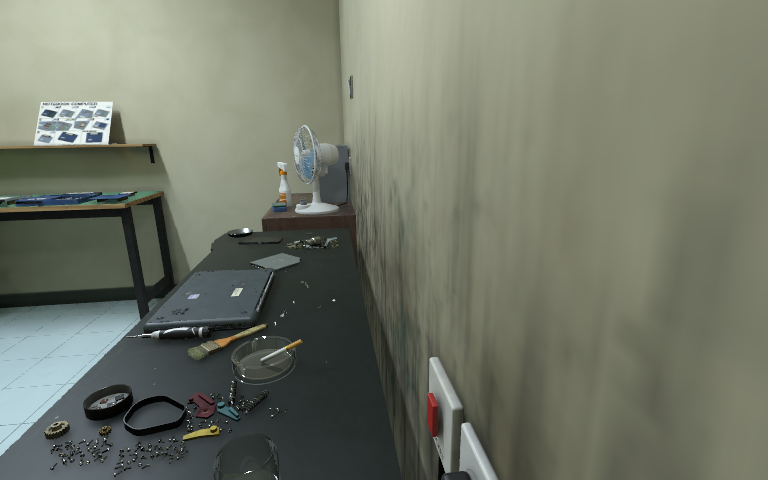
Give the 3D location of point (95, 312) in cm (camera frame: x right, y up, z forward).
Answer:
(-198.8, -50.0, 270.6)

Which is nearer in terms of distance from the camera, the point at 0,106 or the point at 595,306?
the point at 595,306

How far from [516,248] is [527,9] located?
12.9 cm

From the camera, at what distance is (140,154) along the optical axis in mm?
2670

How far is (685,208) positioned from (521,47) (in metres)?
0.136

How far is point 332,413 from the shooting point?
58.0 centimetres

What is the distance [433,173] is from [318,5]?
2.674 metres

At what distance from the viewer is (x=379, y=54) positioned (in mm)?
778

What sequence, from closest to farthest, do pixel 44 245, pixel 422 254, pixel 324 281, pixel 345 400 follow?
1. pixel 422 254
2. pixel 345 400
3. pixel 324 281
4. pixel 44 245

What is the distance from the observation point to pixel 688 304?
12.1cm

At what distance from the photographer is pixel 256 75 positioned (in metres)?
2.644

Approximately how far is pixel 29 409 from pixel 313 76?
236.4 centimetres

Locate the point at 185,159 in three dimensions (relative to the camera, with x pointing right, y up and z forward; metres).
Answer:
(-1.373, 0.557, 2.716)

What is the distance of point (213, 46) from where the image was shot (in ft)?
8.421

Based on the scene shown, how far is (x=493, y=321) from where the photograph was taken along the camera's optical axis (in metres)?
0.272

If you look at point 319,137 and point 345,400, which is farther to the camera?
point 319,137

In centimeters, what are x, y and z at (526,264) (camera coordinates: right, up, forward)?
(8.0, -1.4, 22.2)

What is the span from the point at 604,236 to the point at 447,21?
266mm

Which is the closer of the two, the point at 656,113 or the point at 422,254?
the point at 656,113

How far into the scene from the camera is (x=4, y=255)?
8.904 feet

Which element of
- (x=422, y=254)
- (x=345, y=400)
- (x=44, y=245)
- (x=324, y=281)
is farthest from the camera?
(x=44, y=245)

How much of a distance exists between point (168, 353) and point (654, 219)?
2.711 ft

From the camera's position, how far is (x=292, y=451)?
0.511m
